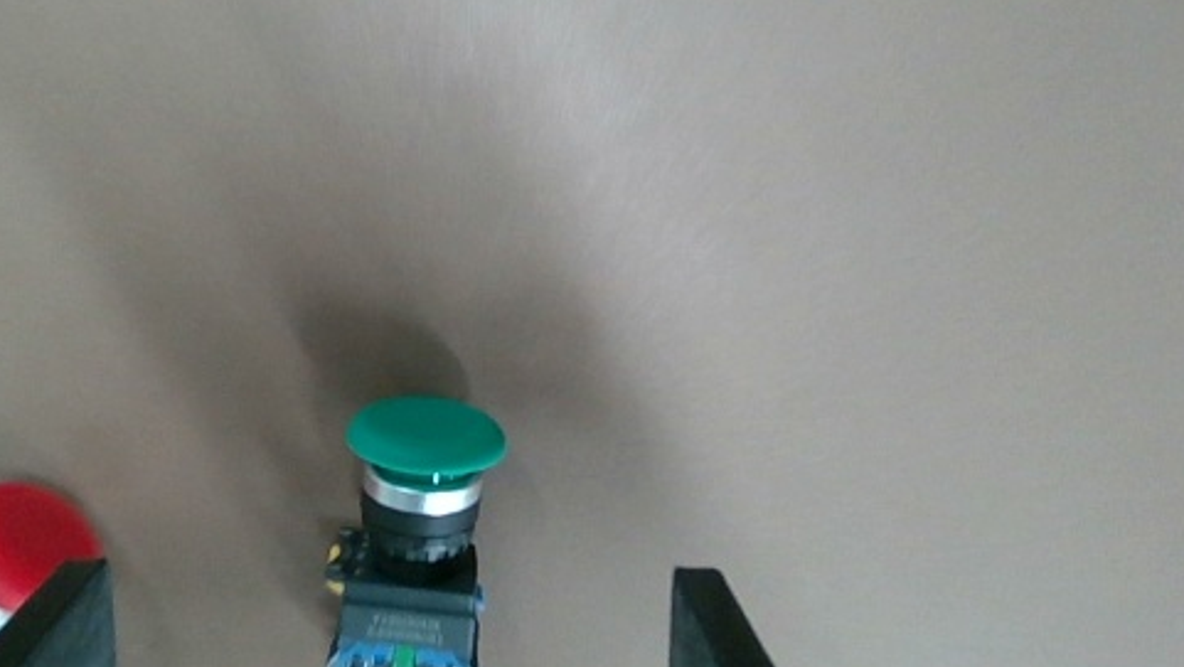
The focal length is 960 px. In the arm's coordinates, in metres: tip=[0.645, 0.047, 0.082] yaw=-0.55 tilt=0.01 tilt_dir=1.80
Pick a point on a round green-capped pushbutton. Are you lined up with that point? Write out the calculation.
Round green-capped pushbutton: pixel (417, 439)
Going straight down, the gripper lands at: (416, 477)
Offset right in the picture ≈ 0.000 m
Offset up in the picture ≈ 0.006 m
Picture right, in the arm's axes = (cos(yaw), sin(yaw)) = (cos(-0.55), sin(-0.55)) = (0.853, -0.523)
Picture up, in the arm's axes = (-sin(yaw), cos(yaw)) = (0.523, 0.853)
Move = offset right × picture right + offset up × picture up = 0.000 × (0.853, -0.523) + 0.006 × (0.523, 0.853) = (0.003, 0.005) m
New position = tip + move = (0.645, 0.047) + (0.003, 0.005) = (0.648, 0.052) m
Distance to move = √(0.003² + 0.005²) = 0.006 m
Lined up (within 0.02 m)? 0.006 < 0.02, so yes
